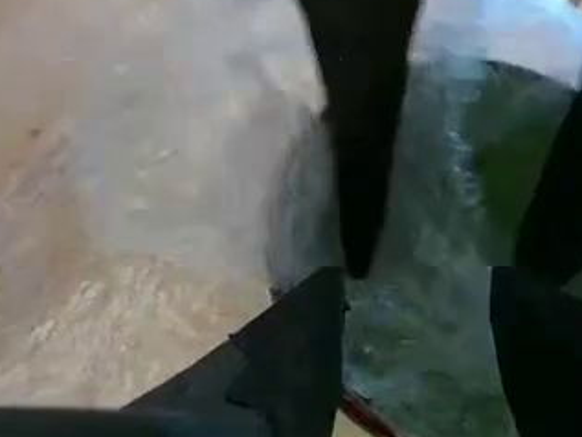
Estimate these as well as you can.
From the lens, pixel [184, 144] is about 22.8 centimetres away.
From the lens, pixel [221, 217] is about 21.7 centimetres away.
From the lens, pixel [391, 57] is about 11.2 centimetres away.
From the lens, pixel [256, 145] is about 22.9 centimetres away.
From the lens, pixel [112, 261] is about 20.9 centimetres away.
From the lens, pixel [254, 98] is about 23.7 centimetres away.
